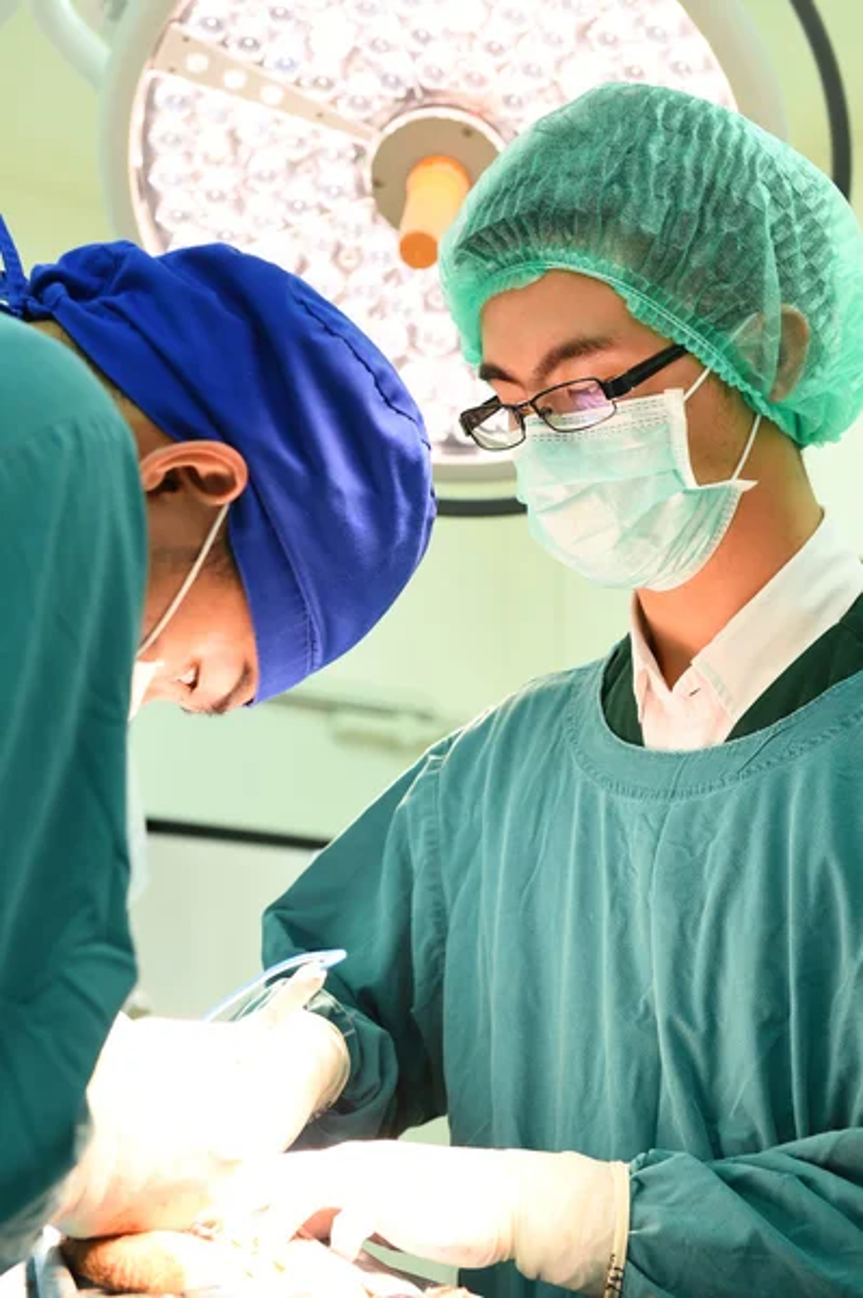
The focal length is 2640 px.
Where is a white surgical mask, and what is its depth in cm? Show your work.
Position in the image: (628, 494)
Opposite edges: (518, 474), (734, 513)
Apparent size = √((734 − 518)² + (513 − 474)²) = 219 px
Physical size ≈ 12.7 cm
Distance from the camera = focal length × physical size / apparent size = 2640 × 12.7 / 219 = 153.1 cm
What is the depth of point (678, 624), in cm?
160.0
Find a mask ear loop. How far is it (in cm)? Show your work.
Position in the image: (187, 583)
Opposite edges: (139, 656), (228, 507)
Apparent size = √((228 − 139)² + (656 − 507)²) = 174 px
Physical size ≈ 8.4 cm
Distance from the camera = focal length × physical size / apparent size = 2640 × 8.4 / 174 = 127.4 cm
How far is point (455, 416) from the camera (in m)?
1.60
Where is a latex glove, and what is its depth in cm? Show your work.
Position in the image: (463, 1208)
Opposite edges: (260, 1186), (628, 1225)
Apparent size = √((628 − 260)² + (1225 − 1186)²) = 370 px
Physical size ≈ 19.9 cm
Distance from the camera = focal length × physical size / apparent size = 2640 × 19.9 / 370 = 142.0 cm
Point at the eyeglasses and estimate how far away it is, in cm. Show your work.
Position in the image: (561, 405)
Opposite edges: (468, 435), (684, 355)
Apparent size = √((684 − 468)² + (435 − 355)²) = 230 px
Physical size ≈ 13.5 cm
Distance from the camera = focal length × physical size / apparent size = 2640 × 13.5 / 230 = 155.0 cm
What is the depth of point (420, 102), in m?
1.46
